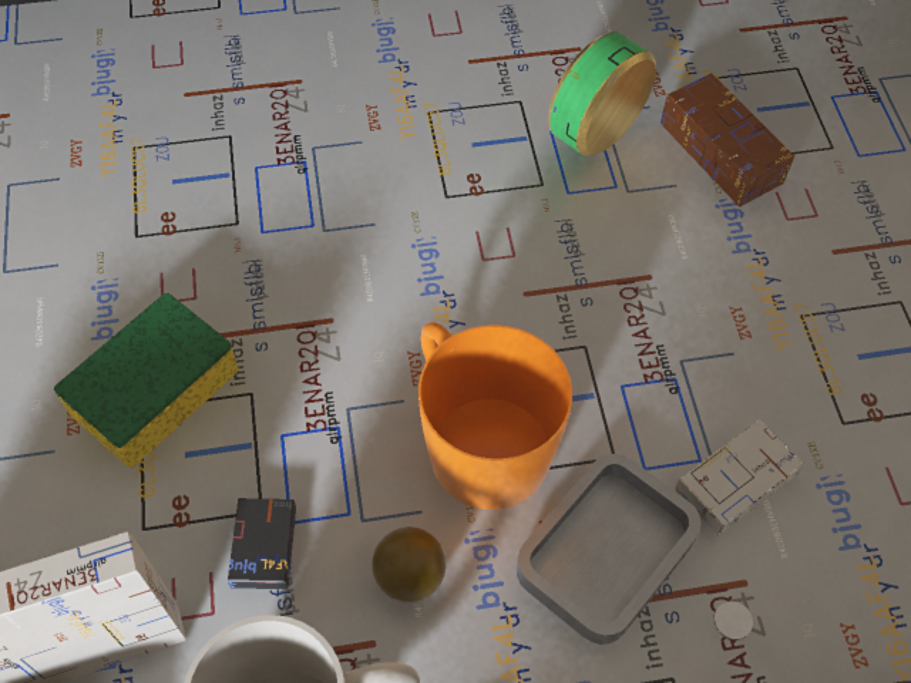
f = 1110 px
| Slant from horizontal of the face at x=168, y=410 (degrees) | 88 |
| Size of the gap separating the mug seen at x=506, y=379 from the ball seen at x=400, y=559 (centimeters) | 3 |
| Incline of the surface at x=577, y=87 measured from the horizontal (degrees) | 46 |
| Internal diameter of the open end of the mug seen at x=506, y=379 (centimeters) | 8 |
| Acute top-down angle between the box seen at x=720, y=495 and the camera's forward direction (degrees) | 52 |
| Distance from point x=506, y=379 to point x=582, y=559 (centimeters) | 12 |
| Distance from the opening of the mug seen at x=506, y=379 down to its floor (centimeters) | 8 |
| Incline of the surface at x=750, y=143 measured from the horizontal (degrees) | 0 |
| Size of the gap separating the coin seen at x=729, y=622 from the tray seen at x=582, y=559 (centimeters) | 3 |
